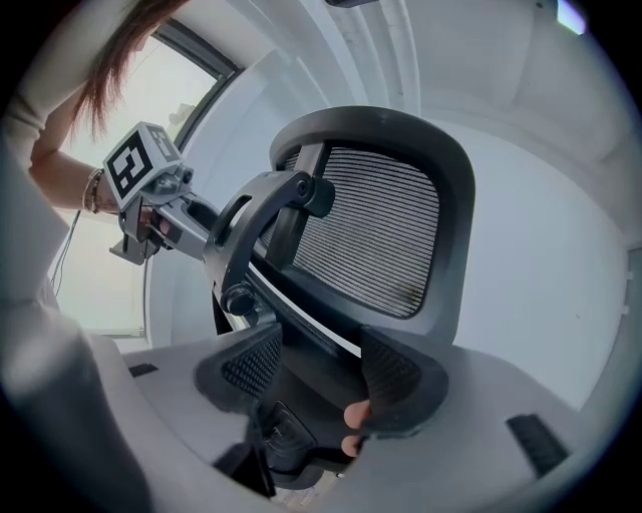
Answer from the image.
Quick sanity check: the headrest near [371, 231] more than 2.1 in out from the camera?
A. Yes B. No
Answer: A.
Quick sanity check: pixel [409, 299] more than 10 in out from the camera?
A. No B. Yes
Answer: A.
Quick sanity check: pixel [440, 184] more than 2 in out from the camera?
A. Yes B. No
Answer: A.
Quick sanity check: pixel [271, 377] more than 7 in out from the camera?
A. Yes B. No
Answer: B.
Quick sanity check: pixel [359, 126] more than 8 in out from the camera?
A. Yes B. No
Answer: B.
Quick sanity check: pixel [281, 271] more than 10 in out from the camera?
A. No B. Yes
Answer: A.
